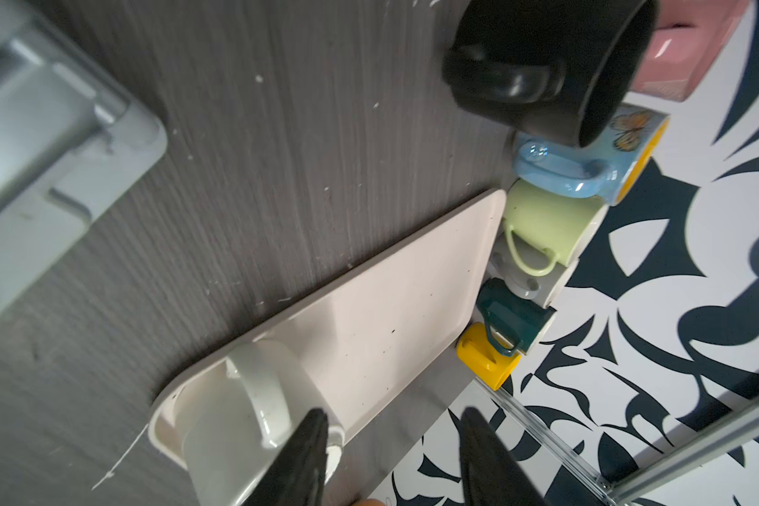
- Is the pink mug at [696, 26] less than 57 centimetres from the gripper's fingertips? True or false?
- True.
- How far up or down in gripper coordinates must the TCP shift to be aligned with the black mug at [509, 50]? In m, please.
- Move the gripper 0.110 metres up.
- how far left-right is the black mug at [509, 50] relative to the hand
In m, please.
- Should be 0.075 metres to the right.
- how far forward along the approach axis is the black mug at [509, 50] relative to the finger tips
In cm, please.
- Looks like 15.5 centimetres.
